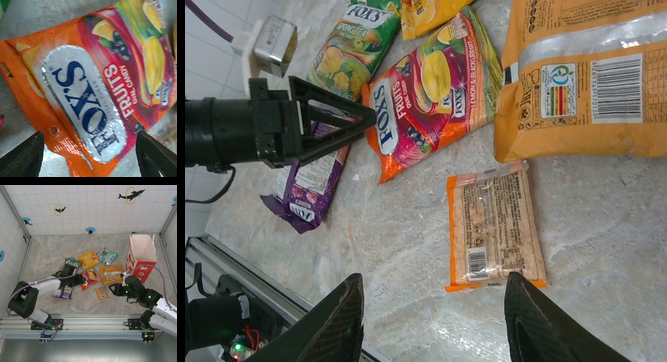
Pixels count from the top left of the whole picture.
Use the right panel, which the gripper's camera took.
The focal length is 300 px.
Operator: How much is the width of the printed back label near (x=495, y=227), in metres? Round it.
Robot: Just about 0.07 m.
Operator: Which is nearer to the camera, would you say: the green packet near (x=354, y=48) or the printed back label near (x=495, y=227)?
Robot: The printed back label, by the look of it.
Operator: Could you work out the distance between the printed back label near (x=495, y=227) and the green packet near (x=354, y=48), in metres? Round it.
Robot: My estimate is 0.29 m.
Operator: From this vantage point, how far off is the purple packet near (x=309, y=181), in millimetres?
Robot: About 369 mm.
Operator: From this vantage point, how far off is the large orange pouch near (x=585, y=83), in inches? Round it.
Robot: 8 in or so.
